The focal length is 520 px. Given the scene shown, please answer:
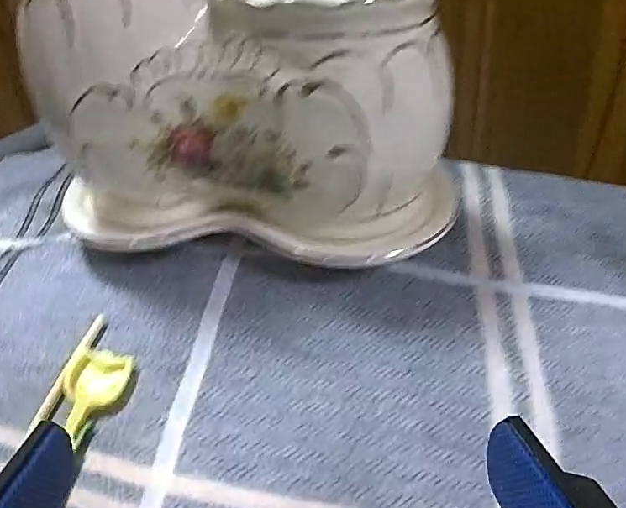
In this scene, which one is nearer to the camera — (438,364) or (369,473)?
(369,473)

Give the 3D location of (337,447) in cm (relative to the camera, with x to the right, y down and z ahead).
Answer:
(0.9, 6.3, 16.2)

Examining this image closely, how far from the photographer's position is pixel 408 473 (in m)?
0.15

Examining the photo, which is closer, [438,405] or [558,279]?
[438,405]

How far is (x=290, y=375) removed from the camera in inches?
7.28

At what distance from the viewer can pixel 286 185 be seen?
187 millimetres

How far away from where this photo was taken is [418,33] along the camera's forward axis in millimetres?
160

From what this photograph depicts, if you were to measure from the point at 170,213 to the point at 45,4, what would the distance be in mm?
104

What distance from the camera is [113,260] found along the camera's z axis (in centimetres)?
23.7

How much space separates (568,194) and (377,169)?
148mm

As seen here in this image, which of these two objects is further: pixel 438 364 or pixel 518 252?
pixel 518 252

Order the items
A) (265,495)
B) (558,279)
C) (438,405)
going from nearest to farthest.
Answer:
1. (265,495)
2. (438,405)
3. (558,279)

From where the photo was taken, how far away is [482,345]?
7.51 inches

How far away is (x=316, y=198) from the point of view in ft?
0.61

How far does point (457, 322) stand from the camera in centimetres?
20.0

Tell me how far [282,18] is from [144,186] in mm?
91

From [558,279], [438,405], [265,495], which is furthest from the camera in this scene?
[558,279]

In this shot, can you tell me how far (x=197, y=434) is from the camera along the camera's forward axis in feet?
0.55

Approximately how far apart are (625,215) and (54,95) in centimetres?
28.4

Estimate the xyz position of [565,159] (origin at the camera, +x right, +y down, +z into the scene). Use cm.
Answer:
(22.6, -8.7, 41.9)

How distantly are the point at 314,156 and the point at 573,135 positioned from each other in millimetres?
328

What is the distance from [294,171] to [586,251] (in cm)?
15.1

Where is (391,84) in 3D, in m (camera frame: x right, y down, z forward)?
(0.026, -0.055, 0.160)
